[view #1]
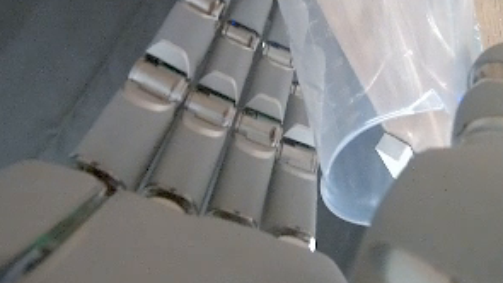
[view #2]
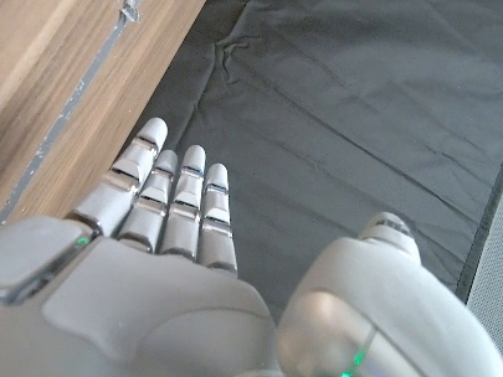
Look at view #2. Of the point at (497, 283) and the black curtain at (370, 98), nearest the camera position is the black curtain at (370, 98).
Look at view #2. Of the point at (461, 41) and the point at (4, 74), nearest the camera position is the point at (4, 74).
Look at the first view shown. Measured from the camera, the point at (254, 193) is one hundred twelve millimetres away.
